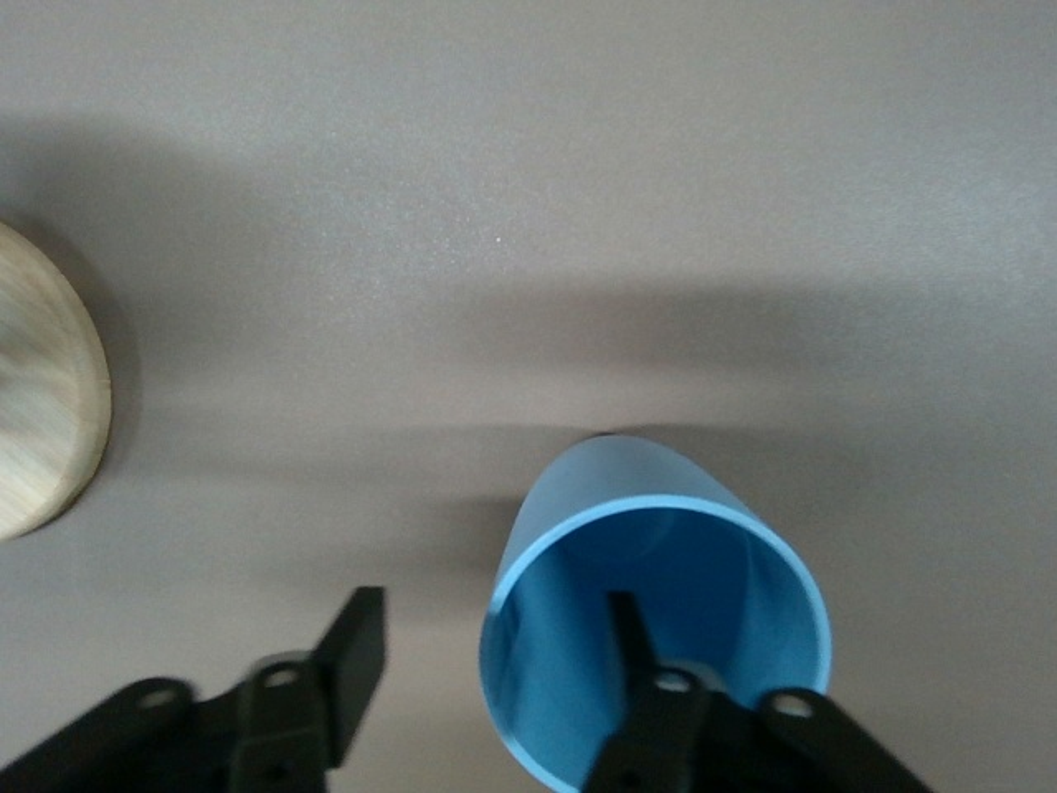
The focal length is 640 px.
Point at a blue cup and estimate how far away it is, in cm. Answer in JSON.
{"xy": [757, 628], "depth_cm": 17.5}
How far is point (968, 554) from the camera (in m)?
0.24
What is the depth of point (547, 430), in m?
0.24
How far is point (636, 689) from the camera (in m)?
0.12
